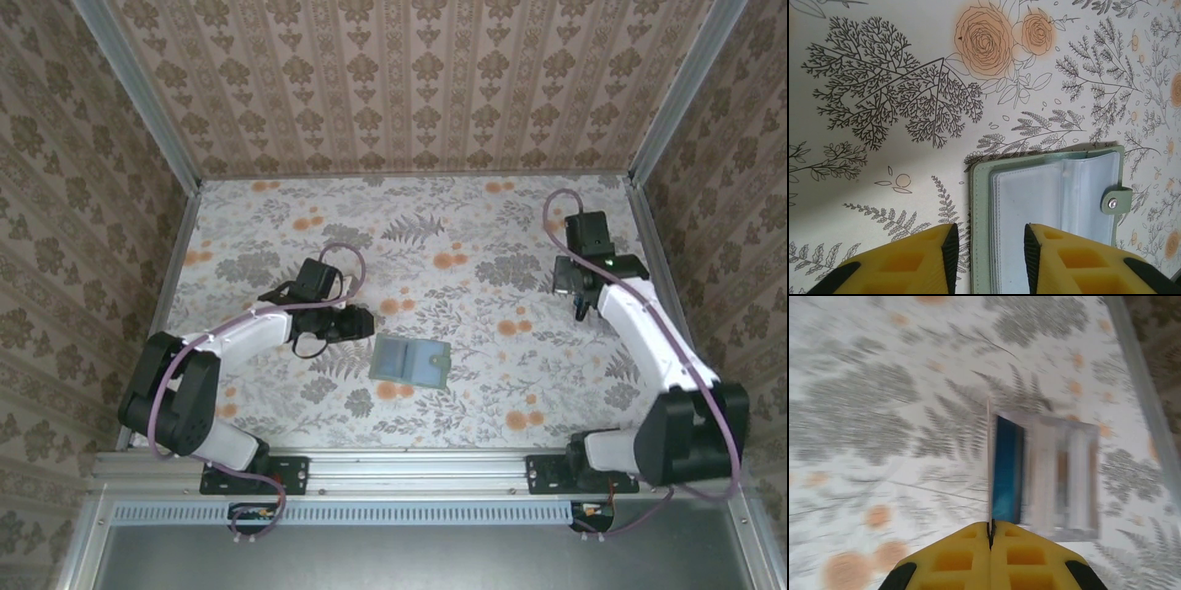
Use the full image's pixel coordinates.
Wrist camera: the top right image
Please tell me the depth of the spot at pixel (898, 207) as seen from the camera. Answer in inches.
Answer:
The depth is 4.9 inches.
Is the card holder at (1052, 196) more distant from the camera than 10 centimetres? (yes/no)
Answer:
Yes
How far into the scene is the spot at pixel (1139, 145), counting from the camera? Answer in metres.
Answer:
The camera is 0.243 metres from the spot at pixel (1139, 145).
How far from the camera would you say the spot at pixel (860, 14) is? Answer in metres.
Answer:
0.105 metres.
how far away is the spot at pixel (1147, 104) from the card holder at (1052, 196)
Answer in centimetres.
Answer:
Roughly 15.9 centimetres in a straight line.
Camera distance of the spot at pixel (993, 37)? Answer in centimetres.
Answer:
I'd estimate 14.1 centimetres.
